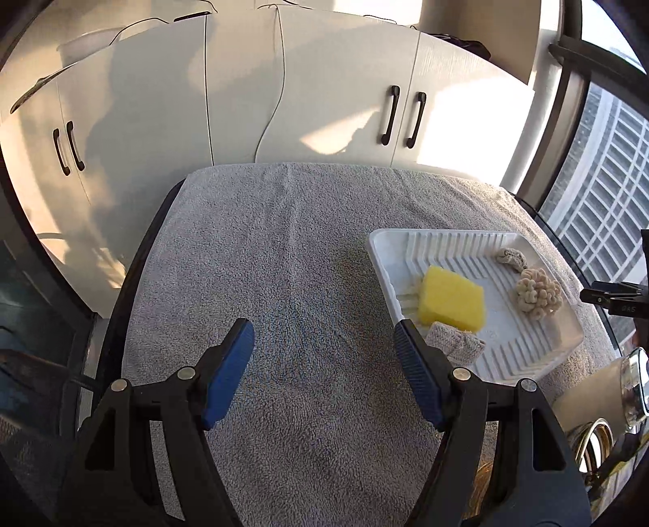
Judge whether pixel <162, 248> lies more than 50 cm away from the camera.
A. No B. Yes

A

Nearer to camera: pixel <433, 290>, or pixel <440, 368>?
A. pixel <440, 368> B. pixel <433, 290>

A

How far off is pixel <524, 238> from whoever took this picture?
A. 106.3 cm B. 28.4 cm C. 14.7 cm D. 55.0 cm

B

Would you say pixel <396, 136> sits under 100 cm away from the camera?
A. No B. Yes

B

distance camera pixel <206, 270>
A. 23.1 cm B. 11.4 cm

A

please estimate depth for pixel <426, 149>
A. 49.2 cm B. 70.9 cm C. 102.1 cm D. 34.2 cm

A

Pixel <396, 136> to pixel <162, 248>, how far?
A. 157.9 cm B. 25.8 cm C. 47.1 cm D. 86.3 cm

C

